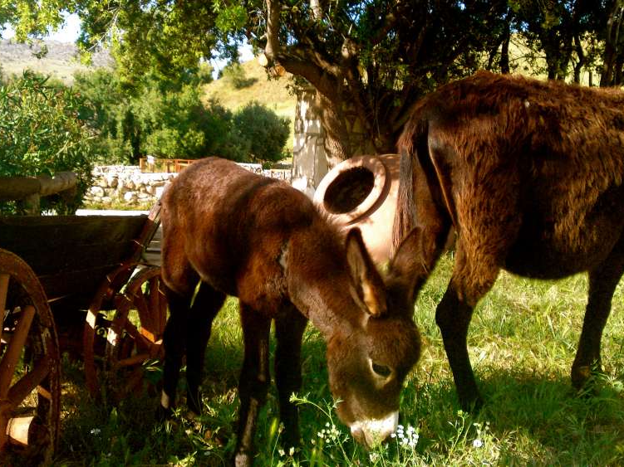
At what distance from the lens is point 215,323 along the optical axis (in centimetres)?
491

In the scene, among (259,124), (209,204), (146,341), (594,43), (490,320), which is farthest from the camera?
(259,124)

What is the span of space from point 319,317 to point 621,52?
9.03 metres

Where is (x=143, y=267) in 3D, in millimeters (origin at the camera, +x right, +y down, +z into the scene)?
(-1267, 256, 3969)

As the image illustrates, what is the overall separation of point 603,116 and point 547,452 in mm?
2096

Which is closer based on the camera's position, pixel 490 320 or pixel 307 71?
pixel 490 320

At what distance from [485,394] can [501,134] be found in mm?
1739

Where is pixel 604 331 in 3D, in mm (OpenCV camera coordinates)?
(2552, 857, 4840)

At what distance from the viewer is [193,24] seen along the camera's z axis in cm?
891

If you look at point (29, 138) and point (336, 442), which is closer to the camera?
point (336, 442)

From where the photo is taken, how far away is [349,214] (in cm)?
631

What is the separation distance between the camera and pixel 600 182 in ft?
11.0

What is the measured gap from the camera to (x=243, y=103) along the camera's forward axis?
50314 mm

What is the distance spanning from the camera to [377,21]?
8.39 meters

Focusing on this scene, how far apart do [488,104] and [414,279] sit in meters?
1.35

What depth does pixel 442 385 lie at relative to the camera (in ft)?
12.6

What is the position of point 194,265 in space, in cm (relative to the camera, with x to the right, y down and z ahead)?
(-71, 19, 319)

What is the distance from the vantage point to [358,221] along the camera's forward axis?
608 cm

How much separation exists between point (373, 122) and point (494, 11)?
9.05 feet

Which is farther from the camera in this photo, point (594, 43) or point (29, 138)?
point (594, 43)

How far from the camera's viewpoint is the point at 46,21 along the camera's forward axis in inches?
287

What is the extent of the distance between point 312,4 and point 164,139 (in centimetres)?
2125

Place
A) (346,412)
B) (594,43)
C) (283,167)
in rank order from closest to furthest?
(346,412), (594,43), (283,167)
